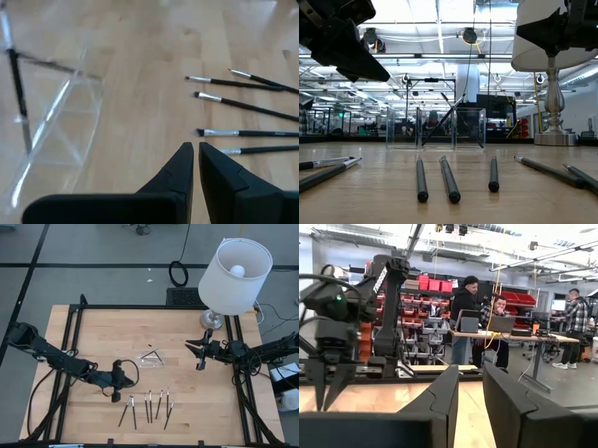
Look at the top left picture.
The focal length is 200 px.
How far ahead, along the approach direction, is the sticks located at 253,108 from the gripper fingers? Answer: Along where the gripper points, the separation between its tips and the sticks located at 253,108 is 161mm.
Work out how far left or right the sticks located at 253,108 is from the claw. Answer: The left-right offset of the sticks located at 253,108 with respect to the end effector is 95mm right.
